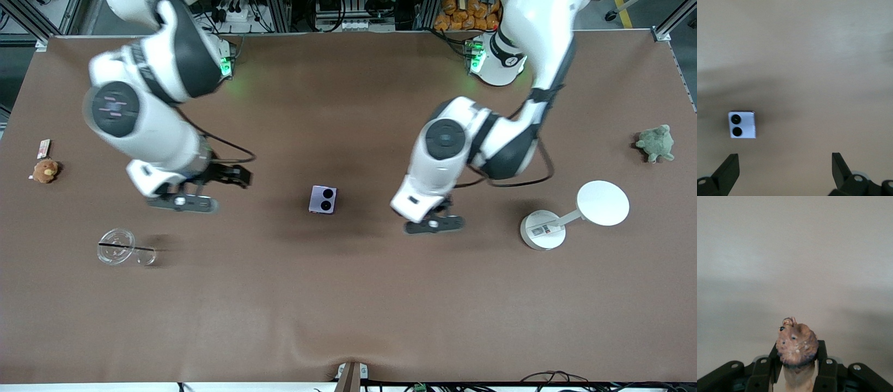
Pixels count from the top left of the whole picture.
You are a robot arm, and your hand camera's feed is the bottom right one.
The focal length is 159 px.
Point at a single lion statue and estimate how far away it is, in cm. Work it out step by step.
Position in the image: (797, 348)
Opposite edges: (777, 354), (816, 354)
Apparent size = 816 - 777 = 39 px
Physical size ≈ 3.0 cm
Distance from the camera = focal length × physical size / apparent size = 159 × 3.0 / 39 = 12.2 cm
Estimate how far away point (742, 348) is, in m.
0.37
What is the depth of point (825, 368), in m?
0.11
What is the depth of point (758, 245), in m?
0.34
